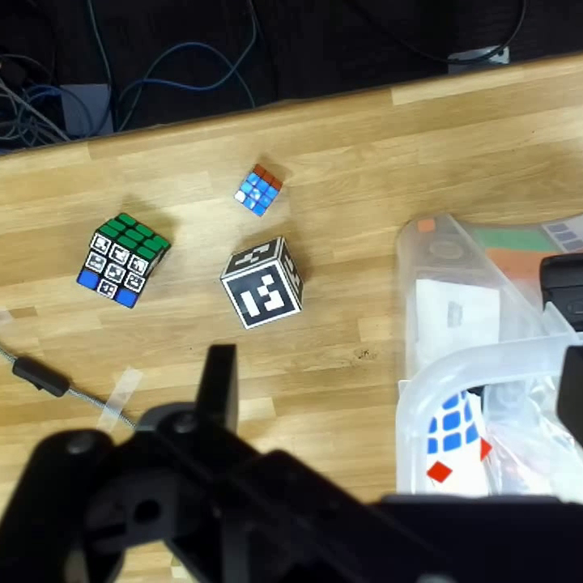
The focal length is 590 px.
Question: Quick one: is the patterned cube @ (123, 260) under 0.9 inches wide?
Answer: No.

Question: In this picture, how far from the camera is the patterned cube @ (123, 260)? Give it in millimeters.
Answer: 514 millimeters.

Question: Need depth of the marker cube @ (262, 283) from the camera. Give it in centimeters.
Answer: 51.7 centimeters.

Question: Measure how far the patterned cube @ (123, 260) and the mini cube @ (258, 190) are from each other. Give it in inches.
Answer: 5.2 inches.

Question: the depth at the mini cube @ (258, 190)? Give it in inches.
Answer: 20.3 inches.

